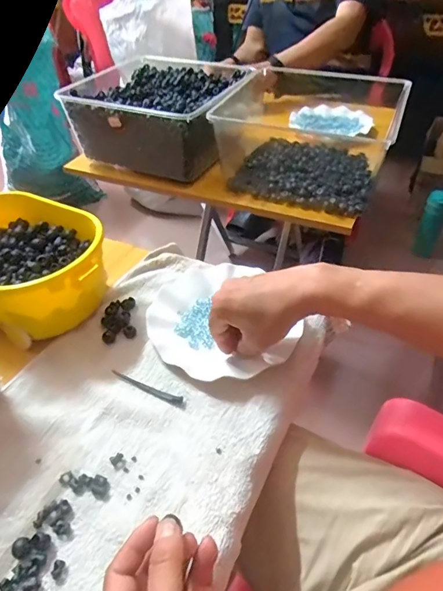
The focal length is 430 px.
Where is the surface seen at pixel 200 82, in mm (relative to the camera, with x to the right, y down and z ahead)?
(-43, -447, 912)

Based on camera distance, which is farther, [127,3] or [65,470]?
[127,3]

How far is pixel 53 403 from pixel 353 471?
1.052ft

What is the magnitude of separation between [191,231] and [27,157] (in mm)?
665

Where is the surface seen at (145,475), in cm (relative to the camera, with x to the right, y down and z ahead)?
(-7.0, 16.8, 40.4)

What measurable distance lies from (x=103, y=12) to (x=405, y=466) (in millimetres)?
1602

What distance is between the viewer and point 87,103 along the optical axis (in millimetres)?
773

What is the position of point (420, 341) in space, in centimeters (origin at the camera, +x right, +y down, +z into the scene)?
(18.8, 4.3, 40.9)

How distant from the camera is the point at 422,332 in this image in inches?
15.82

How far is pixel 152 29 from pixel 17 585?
143.4 centimetres

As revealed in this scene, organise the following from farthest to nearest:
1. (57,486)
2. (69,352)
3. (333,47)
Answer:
(333,47) > (69,352) > (57,486)

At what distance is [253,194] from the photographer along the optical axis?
2.595 ft

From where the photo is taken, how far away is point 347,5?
3.784 feet

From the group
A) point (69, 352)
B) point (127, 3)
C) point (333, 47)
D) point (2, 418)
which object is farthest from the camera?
point (127, 3)

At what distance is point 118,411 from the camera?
450mm

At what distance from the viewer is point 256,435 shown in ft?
1.424

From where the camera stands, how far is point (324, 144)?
89.9 centimetres

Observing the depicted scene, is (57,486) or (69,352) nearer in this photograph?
(57,486)

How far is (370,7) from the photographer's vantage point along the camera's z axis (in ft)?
4.391

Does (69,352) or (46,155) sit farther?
(46,155)

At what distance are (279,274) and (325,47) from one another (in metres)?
1.031

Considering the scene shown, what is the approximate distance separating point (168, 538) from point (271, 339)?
0.208 m

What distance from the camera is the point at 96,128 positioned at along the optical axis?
824 mm
